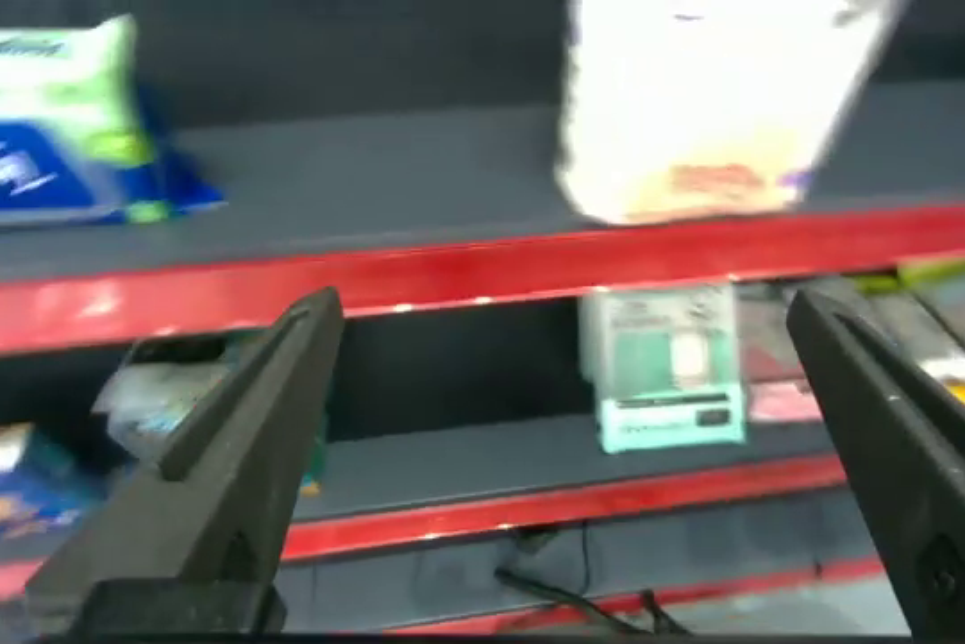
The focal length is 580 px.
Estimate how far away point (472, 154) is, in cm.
38.3
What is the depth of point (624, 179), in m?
0.32
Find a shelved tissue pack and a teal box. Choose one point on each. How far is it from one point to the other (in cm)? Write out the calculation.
Shelved tissue pack: at (67, 160), depth ≈ 29.7 cm
Teal box: at (658, 333), depth ≈ 67.5 cm
Difference in the image plane ≈ 40.6 cm
Depth difference = 67.5 − 29.7 = 37.8 cm
Distance = √(difference in the image plane² + depth difference²) = √(40.6² + 37.8²) = 55.5 cm
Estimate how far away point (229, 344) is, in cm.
52.8
